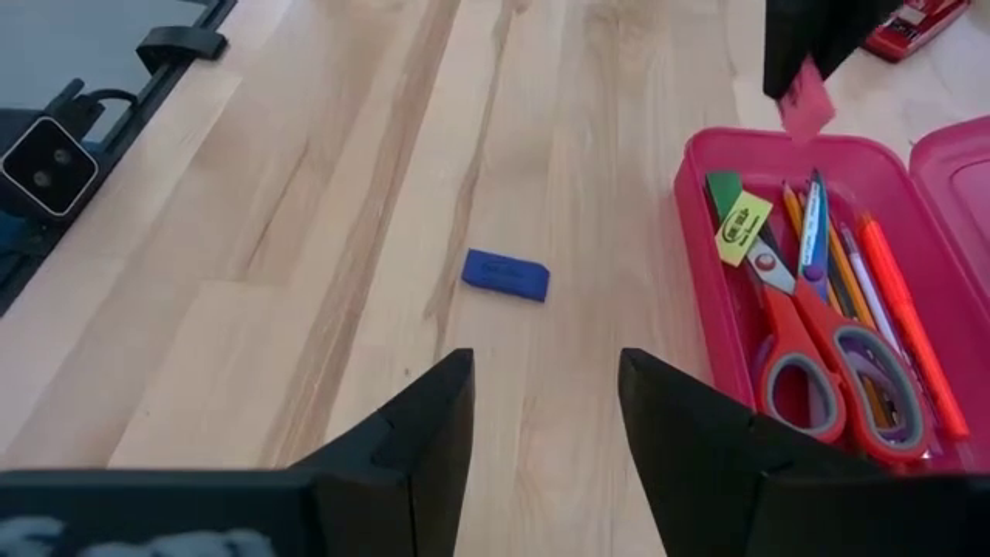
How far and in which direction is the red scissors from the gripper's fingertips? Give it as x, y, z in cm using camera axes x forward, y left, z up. (14.6, -15.6, -1.4)
